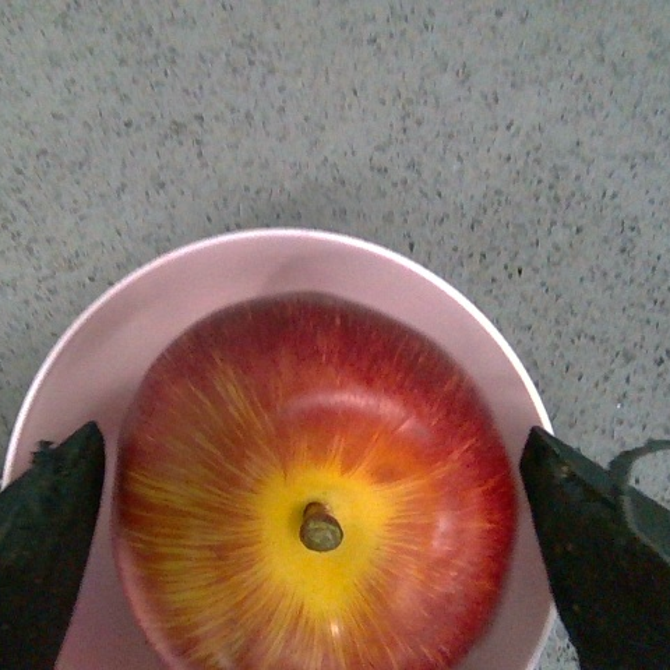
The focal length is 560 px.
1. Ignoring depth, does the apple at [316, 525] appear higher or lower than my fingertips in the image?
lower
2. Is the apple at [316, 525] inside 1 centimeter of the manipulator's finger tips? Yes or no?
no
